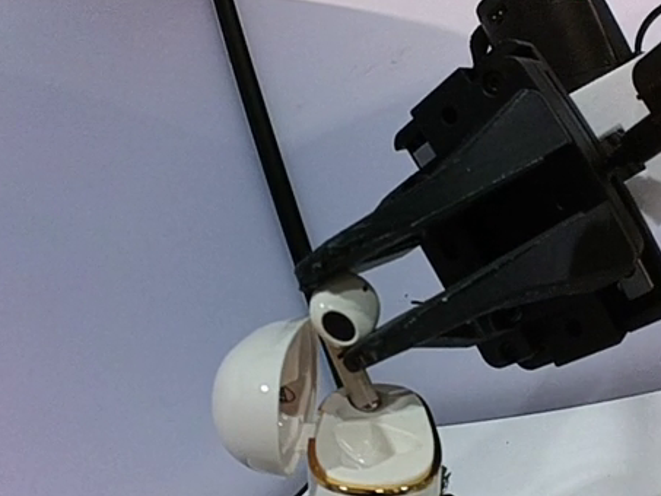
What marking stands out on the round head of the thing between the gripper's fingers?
It has a dark black oval on its white surface.
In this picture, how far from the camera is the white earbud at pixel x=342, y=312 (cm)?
~9.9 cm
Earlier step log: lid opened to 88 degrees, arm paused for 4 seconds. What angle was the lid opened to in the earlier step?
88 degrees
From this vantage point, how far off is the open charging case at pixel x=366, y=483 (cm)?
~6.9 cm
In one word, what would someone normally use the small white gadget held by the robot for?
Listening
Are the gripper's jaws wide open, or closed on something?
Closed on an earbud
